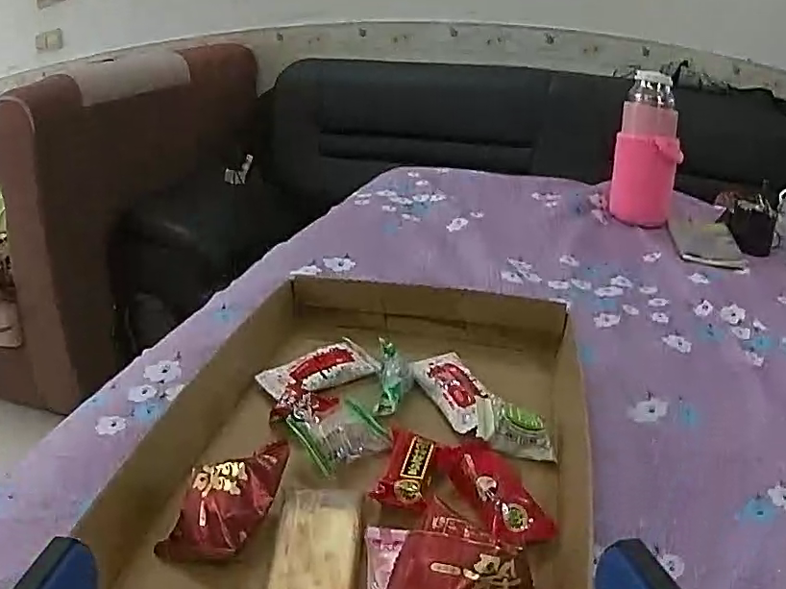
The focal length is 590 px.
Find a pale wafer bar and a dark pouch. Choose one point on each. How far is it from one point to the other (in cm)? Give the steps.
Pale wafer bar: at (311, 565), depth: about 24.3 cm
Dark pouch: at (753, 224), depth: about 56.2 cm
Offset across the image: about 55.5 cm
Depth offset = 56.2 - 24.3 = 31.9 cm
Total distance = sqrt(offset across the image^2 + depth offset^2) = sqrt(55.5^2 + 31.9^2) = 64.0 cm
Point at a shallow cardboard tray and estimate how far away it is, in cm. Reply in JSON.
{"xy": [162, 493], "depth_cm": 28.7}
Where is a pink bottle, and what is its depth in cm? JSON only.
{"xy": [643, 157], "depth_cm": 59.2}
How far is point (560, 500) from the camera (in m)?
0.280
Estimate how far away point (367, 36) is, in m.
1.683
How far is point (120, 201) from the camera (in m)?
1.377
